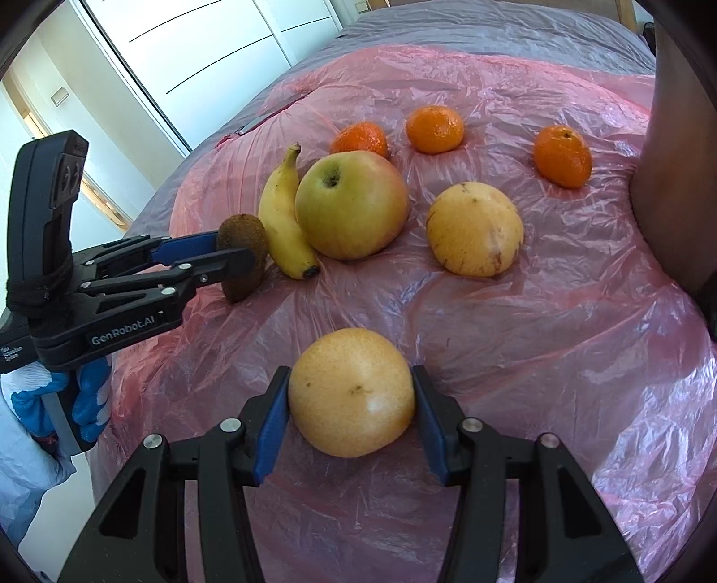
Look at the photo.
<question>Which is further off, point (407, 309) or point (553, 372)?</question>
<answer>point (407, 309)</answer>
<question>From the camera, how far is point (524, 384)?</question>
<answer>8.7 cm</answer>
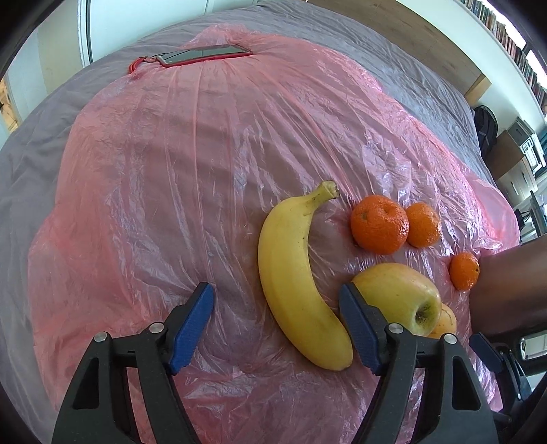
<question>Which is further off, point (275, 309) or point (263, 157)?</question>
<answer>point (263, 157)</answer>
<question>From the camera, how far is point (188, 122)?</question>
<answer>14.5 cm</answer>
